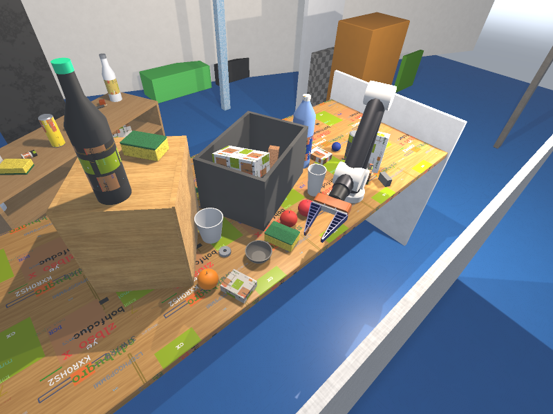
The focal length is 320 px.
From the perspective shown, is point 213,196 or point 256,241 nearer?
point 256,241

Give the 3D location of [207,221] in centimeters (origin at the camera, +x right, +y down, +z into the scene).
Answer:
(-23.3, 5.0, 108.2)

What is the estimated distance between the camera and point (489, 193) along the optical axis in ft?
7.914

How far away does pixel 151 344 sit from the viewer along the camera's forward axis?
2.671 ft

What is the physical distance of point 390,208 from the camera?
194.7 cm

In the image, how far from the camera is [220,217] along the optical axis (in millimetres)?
1052

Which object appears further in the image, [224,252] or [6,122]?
[6,122]

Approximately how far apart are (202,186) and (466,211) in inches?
77.51

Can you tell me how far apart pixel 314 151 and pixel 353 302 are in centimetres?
83.4

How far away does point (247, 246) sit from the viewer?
1.022 meters

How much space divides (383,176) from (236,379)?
1.078 metres

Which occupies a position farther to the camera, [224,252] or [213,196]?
[213,196]

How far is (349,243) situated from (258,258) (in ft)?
3.611

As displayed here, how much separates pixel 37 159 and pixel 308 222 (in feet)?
3.829

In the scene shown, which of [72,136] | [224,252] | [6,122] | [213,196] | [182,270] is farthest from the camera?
[6,122]

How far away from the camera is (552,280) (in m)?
1.852

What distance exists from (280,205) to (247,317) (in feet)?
2.335

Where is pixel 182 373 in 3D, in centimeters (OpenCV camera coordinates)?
(-41.5, 73.3, 140.4)

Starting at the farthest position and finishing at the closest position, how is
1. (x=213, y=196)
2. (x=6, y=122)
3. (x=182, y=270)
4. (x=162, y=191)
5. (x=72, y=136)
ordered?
(x=6, y=122), (x=213, y=196), (x=182, y=270), (x=162, y=191), (x=72, y=136)

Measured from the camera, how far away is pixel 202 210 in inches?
41.28

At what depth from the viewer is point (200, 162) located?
1030 mm

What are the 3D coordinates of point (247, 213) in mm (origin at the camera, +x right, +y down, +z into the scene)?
(-100, 22, 1091)

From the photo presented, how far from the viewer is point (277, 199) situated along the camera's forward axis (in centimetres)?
114.6
